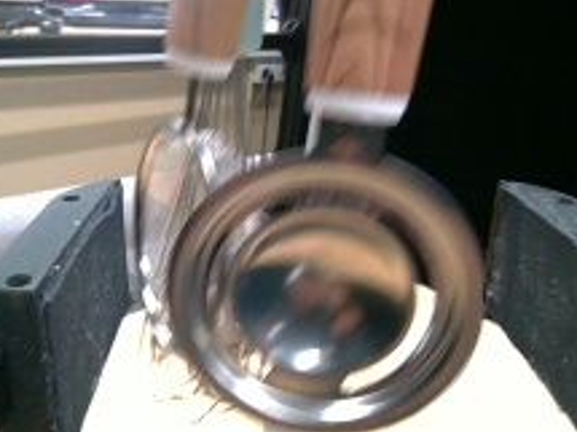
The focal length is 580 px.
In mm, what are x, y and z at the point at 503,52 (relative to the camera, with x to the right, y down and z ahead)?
(426, -327, 1188)

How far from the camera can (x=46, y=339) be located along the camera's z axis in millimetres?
71

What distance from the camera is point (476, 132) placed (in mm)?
1255

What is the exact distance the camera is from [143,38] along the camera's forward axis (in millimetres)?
1212

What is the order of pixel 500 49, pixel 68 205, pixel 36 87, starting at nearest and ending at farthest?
1. pixel 68 205
2. pixel 500 49
3. pixel 36 87

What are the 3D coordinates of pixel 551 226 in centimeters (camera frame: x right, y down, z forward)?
(4.1, 0.2, 9.3)

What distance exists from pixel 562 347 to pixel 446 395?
443 mm

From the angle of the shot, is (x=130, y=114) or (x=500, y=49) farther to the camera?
(x=130, y=114)

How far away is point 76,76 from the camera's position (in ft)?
4.993

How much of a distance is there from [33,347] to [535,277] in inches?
3.03

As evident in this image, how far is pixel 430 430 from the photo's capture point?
0.462 metres

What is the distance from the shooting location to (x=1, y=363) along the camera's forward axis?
7.0cm

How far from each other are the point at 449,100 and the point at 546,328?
4.110 feet

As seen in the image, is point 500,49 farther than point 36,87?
No

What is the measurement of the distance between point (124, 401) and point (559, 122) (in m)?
1.007

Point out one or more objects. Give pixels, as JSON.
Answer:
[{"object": "whisk", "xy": [167, 213]}]

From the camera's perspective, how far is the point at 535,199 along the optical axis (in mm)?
104

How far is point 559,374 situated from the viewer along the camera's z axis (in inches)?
3.56
